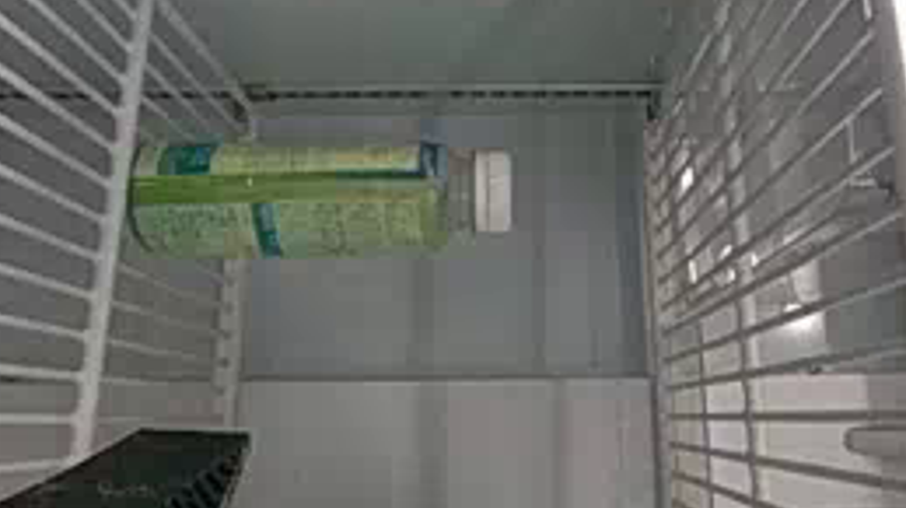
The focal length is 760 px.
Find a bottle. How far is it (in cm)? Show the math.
Pixel: (232, 201)
Edges: (131, 201), (508, 201)
Span in the image = 508 - 131 = 377 px
Actual span ≈ 17.2 cm
Depth = focal length × actual span / span in the image = 760 × 17.2 / 377 = 34.7 cm
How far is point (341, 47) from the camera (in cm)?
45.6
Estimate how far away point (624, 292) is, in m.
0.52
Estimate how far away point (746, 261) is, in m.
0.33
